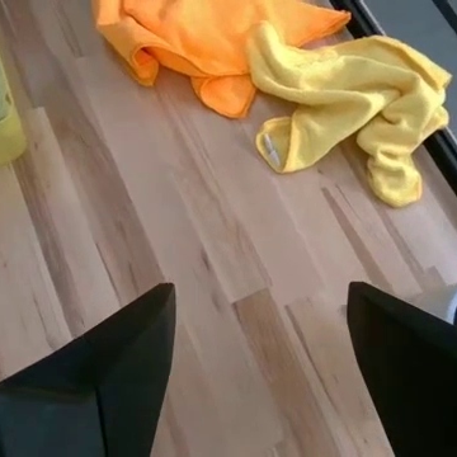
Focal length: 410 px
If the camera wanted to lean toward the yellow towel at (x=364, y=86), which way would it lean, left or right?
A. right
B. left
A. right
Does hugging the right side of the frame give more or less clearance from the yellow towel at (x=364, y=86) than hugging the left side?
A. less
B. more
A. less
